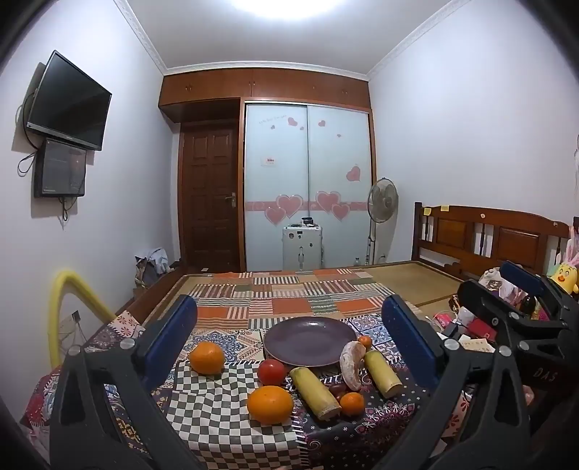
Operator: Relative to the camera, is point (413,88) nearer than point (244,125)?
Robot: Yes
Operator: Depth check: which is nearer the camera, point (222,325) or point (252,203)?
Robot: Point (222,325)
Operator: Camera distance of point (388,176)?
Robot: Around 7.2 ft
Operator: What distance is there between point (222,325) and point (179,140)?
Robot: Around 9.0 ft
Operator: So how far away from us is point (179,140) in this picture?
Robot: Around 8.5 ft
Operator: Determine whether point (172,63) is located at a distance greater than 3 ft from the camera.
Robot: Yes
